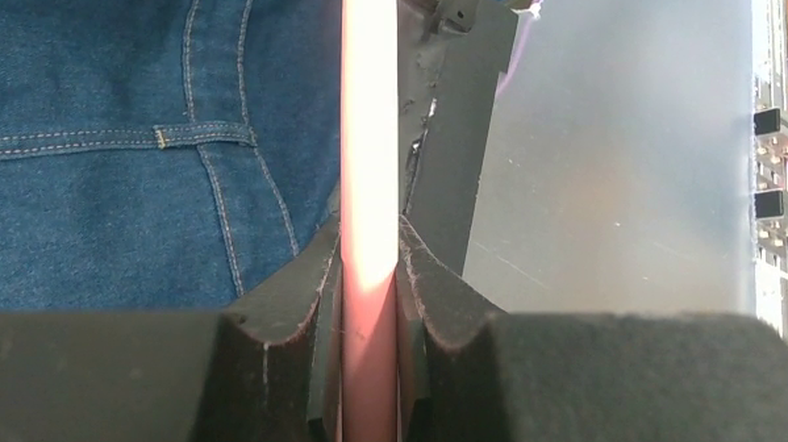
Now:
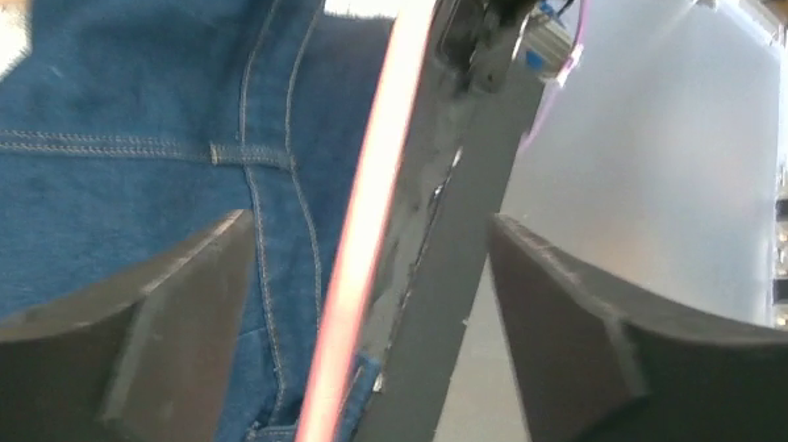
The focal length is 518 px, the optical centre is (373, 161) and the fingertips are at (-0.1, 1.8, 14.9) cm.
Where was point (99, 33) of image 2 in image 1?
out of view
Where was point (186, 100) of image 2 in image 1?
[116, 78]
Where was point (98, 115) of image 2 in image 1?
[9, 109]
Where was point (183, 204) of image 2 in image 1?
[130, 200]
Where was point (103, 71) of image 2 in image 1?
[7, 56]
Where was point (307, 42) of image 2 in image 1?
out of view
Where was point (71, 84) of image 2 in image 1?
out of view
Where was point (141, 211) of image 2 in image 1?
[80, 215]
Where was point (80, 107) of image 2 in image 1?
out of view
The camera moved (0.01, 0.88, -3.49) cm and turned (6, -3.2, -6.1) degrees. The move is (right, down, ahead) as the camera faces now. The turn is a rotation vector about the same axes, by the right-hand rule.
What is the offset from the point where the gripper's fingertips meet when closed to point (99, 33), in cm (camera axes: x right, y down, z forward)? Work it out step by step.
In image 1: out of view, so can't triangulate
Estimated depth ~ 26.1 cm
Right of the camera ~ -14.0 cm
Down from the camera ~ -6.5 cm
Offset = (right, down, depth) - fingertips = (-14.0, -6.5, 26.1) - (-0.1, 1.8, 14.9) = (-13.9, -8.3, 11.2) cm
Between the fingers? no
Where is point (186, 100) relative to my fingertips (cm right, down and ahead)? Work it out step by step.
In image 1: (116, 78)
Lens distortion: small
Without the rotation = (116, 78) rotated by (-6, 3.2, 6.1) degrees = (161, 110)
Parallax in x = 161 - 186 = -25 px
Pixels from centre = 161 - 373 = -212 px
Depth = (focal length * move right - pixels from centre * move ahead) / parallax = (518 * 0.01 - (-212) * (-3.49)) / (-25) = (5.18 - 739.88) / (-25) = -734.7 / (-25) = 29.4 cm
Right of the camera = (x - centre x) * depth / focal length = (186 - 373) * 29.4 / 518 = -10.6 cm
Down from the camera = (y - centre y) * depth / focal length = (100 - 161) * 29.4 / 518 = -3.5 cm
Offset = (right, down, depth) - fingertips = (-10.6, -3.5, 29.4) - (-0.1, 1.8, 14.9) = (-10.5, -5.3, 14.5) cm
Between the fingers? no
